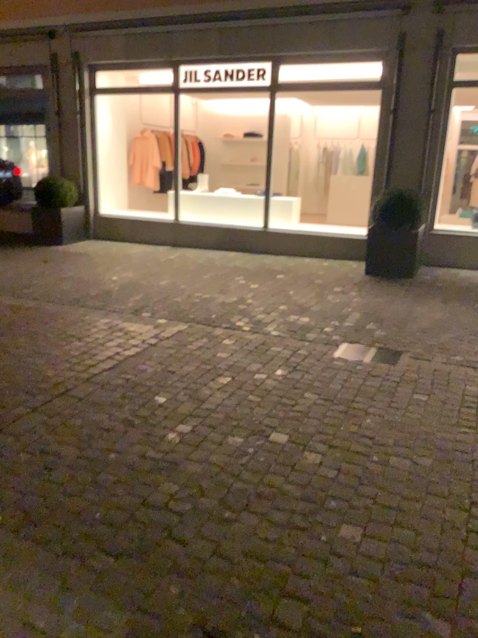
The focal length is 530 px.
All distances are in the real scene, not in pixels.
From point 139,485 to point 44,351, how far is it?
6.40 feet

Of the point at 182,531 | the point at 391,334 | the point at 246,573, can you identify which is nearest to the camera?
the point at 246,573

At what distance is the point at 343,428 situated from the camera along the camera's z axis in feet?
9.50

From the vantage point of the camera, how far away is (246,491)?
2338mm

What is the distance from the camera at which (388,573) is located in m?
1.90

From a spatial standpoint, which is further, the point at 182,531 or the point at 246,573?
the point at 182,531

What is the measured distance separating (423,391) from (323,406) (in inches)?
28.5

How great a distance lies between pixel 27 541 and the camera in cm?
203

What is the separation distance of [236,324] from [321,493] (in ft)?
8.42

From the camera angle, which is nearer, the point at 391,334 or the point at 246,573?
the point at 246,573

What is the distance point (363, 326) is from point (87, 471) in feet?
9.87

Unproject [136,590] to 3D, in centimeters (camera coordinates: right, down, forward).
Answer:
(-34, 94, 180)

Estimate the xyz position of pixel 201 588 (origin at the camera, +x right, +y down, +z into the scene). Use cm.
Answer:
(-12, 94, 183)

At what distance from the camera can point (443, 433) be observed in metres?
2.85

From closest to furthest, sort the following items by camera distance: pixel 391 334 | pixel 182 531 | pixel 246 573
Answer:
pixel 246 573, pixel 182 531, pixel 391 334

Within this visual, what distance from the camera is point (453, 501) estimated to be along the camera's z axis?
2.28m

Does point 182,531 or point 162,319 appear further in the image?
point 162,319

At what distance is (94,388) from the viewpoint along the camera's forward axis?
3344mm

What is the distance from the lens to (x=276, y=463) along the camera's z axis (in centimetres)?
255

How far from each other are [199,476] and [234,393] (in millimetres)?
930

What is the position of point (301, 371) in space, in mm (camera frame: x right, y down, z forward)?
(441, 413, 3717)

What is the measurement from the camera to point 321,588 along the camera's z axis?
6.01 ft

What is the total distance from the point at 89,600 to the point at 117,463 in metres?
0.81
